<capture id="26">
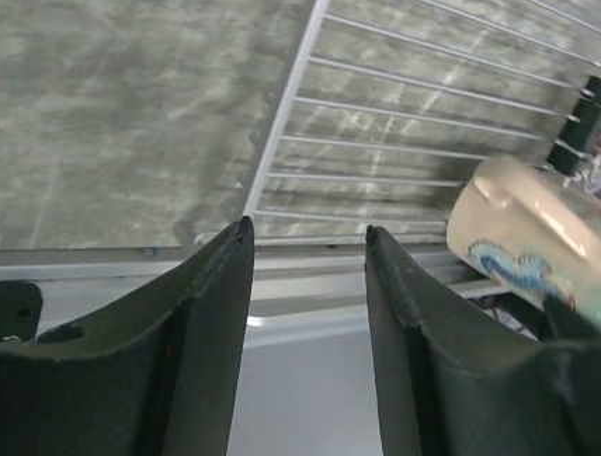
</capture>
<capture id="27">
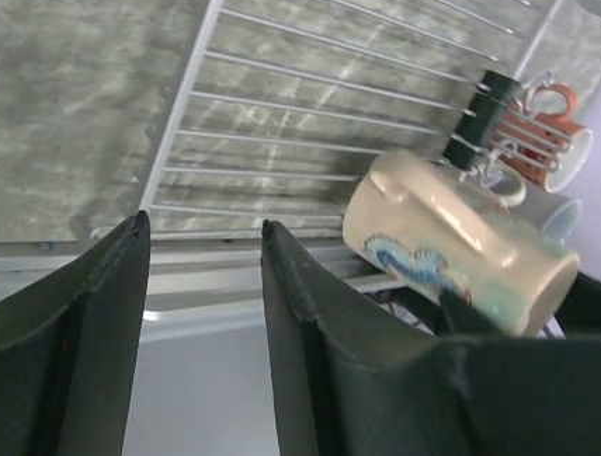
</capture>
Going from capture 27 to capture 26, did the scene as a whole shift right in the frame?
yes
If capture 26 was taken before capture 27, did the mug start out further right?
yes
